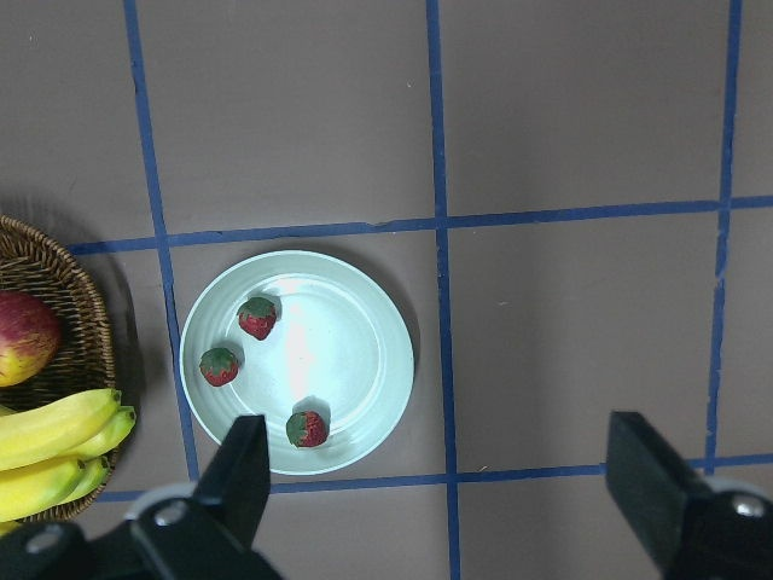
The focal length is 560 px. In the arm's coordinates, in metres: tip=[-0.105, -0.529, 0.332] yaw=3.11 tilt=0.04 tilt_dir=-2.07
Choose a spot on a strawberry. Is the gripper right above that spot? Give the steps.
Strawberry: pixel (307, 429)
Going straight down, the gripper lands at: (412, 266)
Offset right in the image: about -0.093 m
Offset up in the image: about -0.138 m
Image right, in the arm's axes = (cos(yaw), sin(yaw)) = (cos(3.11), sin(3.11)) = (-1.000, 0.032)
Image up, in the arm's axes = (-sin(yaw), cos(yaw)) = (-0.032, -1.000)
Move = offset right * image right + offset up * image up = -0.093 * (-1.000, 0.032) + (-0.138) * (-0.032, -1.000) = (0.097, 0.135) m
Goal = tip + move = (-0.105, -0.529) + (0.097, 0.135) = (-0.008, -0.394) m
Distance to move = sqrt(0.097^2 + 0.135^2) = 0.166 m
Lined up (within 0.02 m)? 0.166 >= 0.02, so no
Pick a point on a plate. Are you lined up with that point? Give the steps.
Plate: pixel (333, 359)
Going straight down, the gripper lands at: (412, 266)
Offset right in the image: about -0.069 m
Offset up in the image: about -0.081 m
Image right, in the arm's axes = (cos(yaw), sin(yaw)) = (cos(3.11), sin(3.11)) = (-1.000, 0.032)
Image up, in the arm's axes = (-sin(yaw), cos(yaw)) = (-0.032, -1.000)
Move = offset right * image right + offset up * image up = -0.069 * (-1.000, 0.032) + (-0.081) * (-0.032, -1.000) = (0.072, 0.079) m
Goal = tip + move = (-0.105, -0.529) + (0.072, 0.079) = (-0.033, -0.450) m
Distance to move = sqrt(0.072^2 + 0.079^2) = 0.107 m
Lined up (within 0.02 m)? 0.107 >= 0.02, so no
